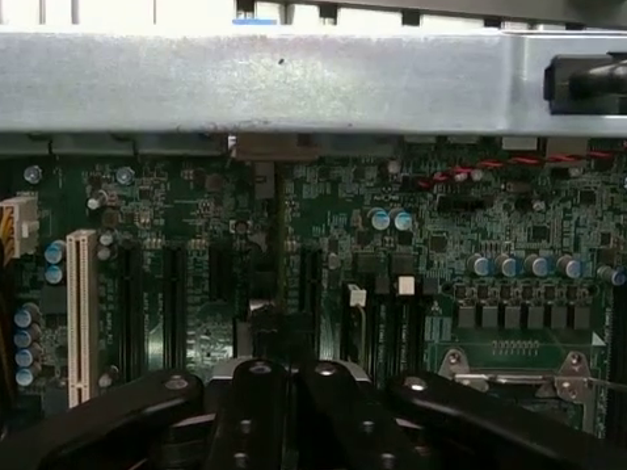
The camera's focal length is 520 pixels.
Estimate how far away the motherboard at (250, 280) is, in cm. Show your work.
Physical size ≈ 27.7 cm
Edges: (18, 275), (623, 288)
Size in pixels = sqrt((623 - 18)^2 + (288 - 275)^2) = 605 px
Depth = focal length * physical size / size in pixels = 520 * 27.7 / 605 = 23.8 cm
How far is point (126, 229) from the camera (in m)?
0.234
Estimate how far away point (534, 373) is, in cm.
23.4
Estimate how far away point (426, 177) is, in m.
0.216
